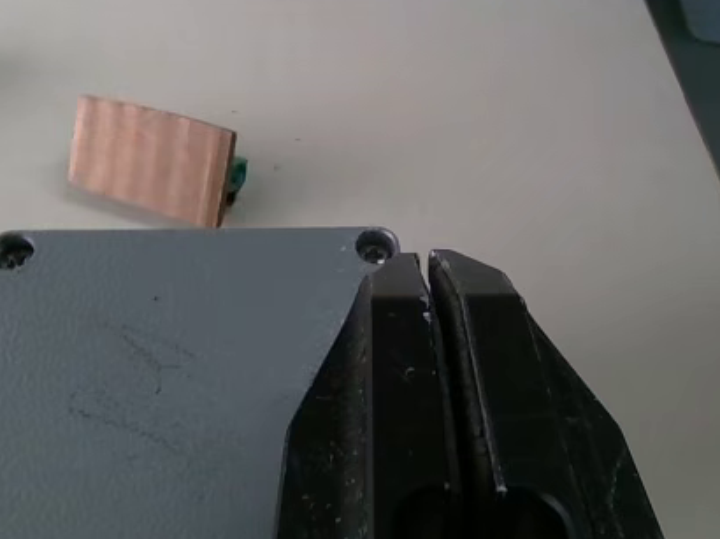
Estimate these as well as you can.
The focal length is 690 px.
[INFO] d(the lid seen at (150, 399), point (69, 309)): 2 centimetres
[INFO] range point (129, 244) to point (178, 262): 1 centimetre
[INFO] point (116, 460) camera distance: 10 centimetres
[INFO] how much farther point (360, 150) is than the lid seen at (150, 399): 11 centimetres
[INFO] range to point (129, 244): 12 centimetres
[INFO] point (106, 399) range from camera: 11 centimetres
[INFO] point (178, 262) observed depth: 12 centimetres
